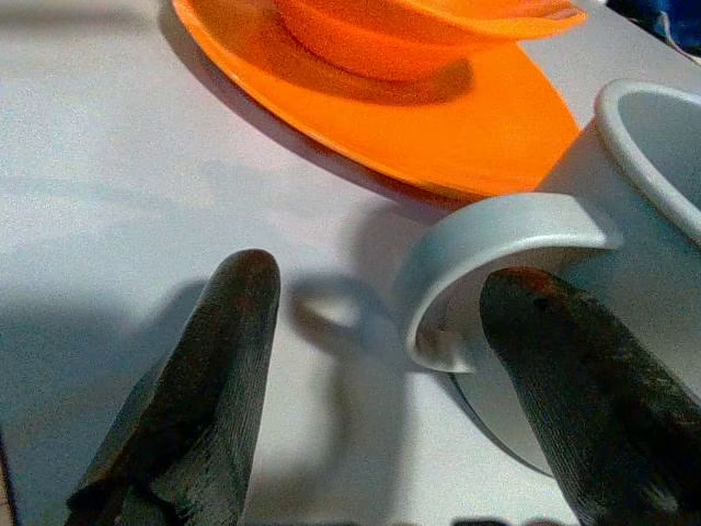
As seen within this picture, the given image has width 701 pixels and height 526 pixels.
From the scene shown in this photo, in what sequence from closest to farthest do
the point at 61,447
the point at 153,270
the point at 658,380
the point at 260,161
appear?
the point at 658,380 → the point at 61,447 → the point at 153,270 → the point at 260,161

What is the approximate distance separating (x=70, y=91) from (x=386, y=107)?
5.06 inches

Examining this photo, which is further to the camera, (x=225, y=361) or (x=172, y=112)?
(x=172, y=112)

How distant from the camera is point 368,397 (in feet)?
0.40

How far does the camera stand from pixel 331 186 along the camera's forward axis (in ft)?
0.57

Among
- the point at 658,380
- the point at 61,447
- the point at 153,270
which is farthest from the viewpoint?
the point at 153,270

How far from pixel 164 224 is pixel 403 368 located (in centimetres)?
8.4

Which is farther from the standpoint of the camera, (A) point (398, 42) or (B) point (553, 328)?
(A) point (398, 42)

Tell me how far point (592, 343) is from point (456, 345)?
56 mm

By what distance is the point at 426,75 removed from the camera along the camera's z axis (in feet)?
0.74

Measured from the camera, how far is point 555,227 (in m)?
0.09

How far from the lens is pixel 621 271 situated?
8.8 centimetres

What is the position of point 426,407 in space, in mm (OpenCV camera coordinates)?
(21, 43, 126)

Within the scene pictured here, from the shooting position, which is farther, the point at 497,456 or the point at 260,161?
the point at 260,161

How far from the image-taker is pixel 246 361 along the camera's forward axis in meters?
0.07

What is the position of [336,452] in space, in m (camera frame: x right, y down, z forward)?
(-0.004, 0.049, 0.111)

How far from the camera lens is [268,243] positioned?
0.14 m

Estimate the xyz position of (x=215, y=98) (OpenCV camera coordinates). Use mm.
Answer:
(-58, -67, 186)

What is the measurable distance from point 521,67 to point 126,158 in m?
0.25

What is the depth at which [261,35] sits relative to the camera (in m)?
0.21

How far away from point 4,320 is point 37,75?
10.1 centimetres

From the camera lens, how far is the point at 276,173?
16.7cm
